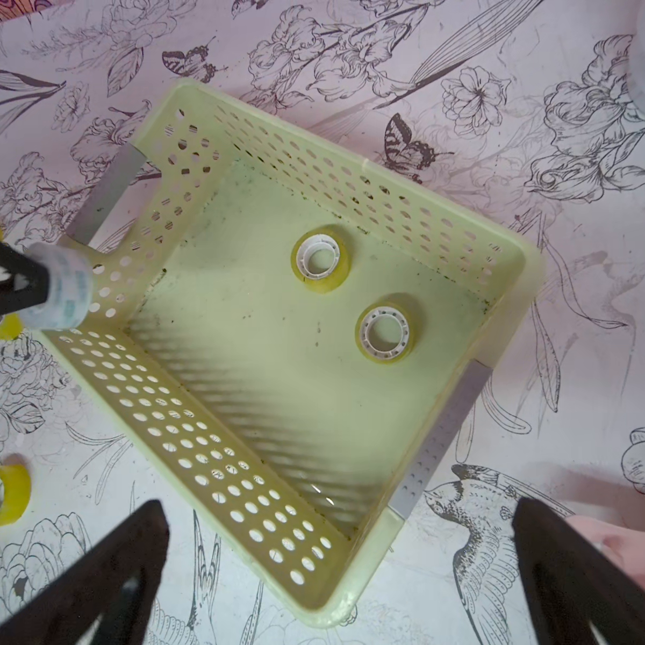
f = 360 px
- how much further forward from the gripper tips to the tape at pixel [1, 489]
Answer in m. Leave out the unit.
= 0.168
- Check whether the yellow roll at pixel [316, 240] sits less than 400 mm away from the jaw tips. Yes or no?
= yes
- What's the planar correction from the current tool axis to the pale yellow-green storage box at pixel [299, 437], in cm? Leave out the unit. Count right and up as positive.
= [-3.4, -11.1]
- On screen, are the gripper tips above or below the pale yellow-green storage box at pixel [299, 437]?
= below
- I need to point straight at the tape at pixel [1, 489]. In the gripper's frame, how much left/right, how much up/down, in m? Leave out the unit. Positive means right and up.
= [-0.317, -0.194]
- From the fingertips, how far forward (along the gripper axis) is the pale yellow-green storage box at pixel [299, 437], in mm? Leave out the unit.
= 146
